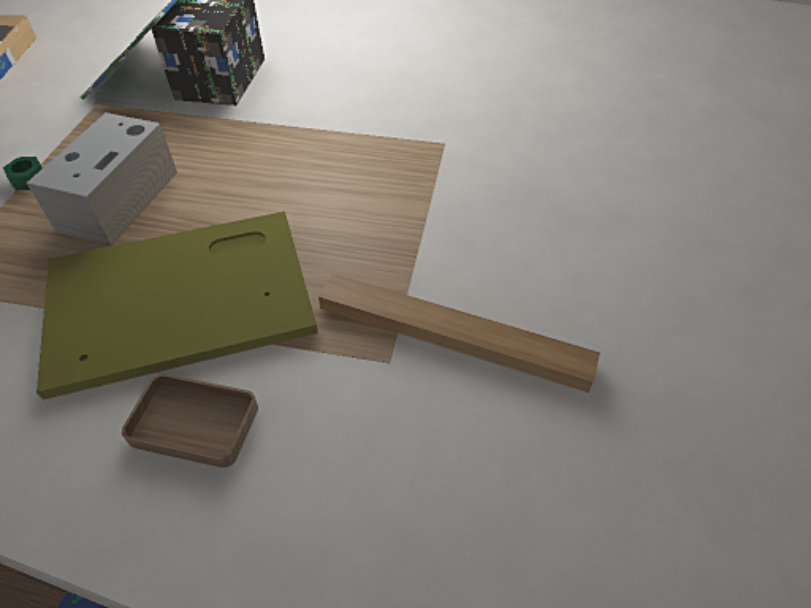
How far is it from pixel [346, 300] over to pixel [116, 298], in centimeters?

19

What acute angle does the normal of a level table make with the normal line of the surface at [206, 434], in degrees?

0

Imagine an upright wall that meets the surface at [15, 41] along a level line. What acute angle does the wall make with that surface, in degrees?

1

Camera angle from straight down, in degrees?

40

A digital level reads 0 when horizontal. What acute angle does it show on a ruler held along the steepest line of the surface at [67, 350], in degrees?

0

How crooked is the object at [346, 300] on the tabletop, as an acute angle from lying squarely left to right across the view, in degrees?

21

